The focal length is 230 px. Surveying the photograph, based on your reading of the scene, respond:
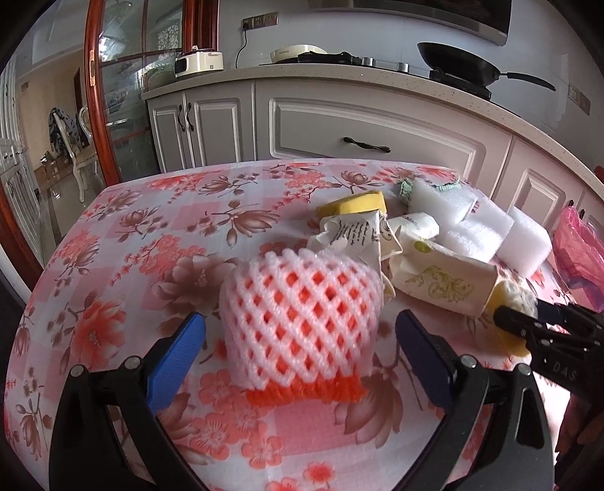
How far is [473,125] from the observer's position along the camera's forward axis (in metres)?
0.367

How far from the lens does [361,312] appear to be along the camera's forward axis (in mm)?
100

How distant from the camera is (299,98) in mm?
548

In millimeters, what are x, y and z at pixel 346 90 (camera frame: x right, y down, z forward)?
(115, -395, 475)

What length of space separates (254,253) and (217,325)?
0.265 feet

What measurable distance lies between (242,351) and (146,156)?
1633 mm

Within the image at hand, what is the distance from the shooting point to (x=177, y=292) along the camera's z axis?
0.178m

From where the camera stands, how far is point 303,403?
120mm

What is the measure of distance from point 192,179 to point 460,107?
1.883ft

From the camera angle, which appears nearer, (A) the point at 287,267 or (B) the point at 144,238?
(A) the point at 287,267

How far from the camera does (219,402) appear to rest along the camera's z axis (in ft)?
0.380

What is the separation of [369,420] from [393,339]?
64 mm

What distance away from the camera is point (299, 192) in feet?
1.013

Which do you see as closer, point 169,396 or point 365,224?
point 169,396

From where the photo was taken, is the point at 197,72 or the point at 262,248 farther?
the point at 197,72

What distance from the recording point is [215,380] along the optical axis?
127 mm

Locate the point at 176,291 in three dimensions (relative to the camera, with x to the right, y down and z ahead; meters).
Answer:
(-0.108, 0.037, 0.178)
